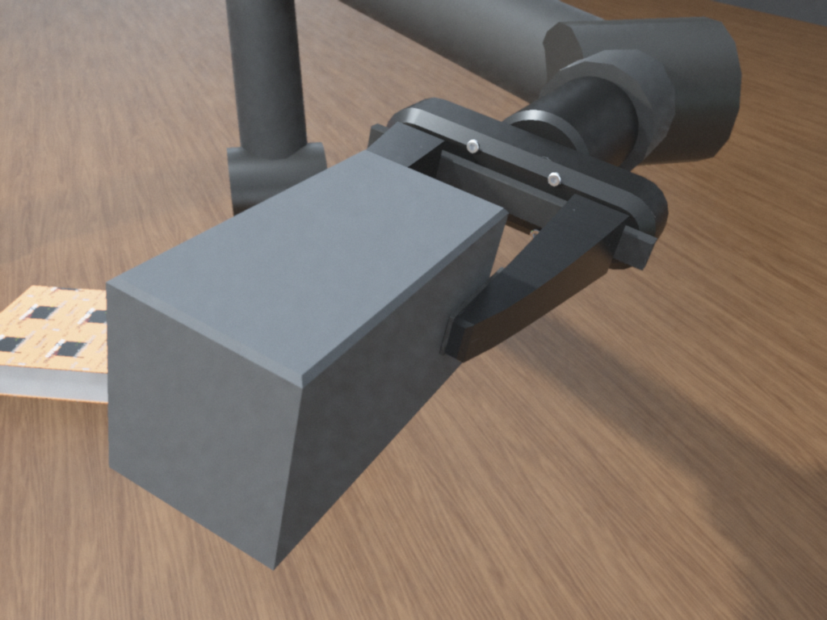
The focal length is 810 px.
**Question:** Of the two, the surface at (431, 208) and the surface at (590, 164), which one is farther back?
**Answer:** the surface at (590, 164)

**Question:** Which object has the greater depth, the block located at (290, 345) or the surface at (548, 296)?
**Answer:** the surface at (548, 296)

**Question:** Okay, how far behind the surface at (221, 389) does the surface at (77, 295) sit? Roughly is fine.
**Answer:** 26 in

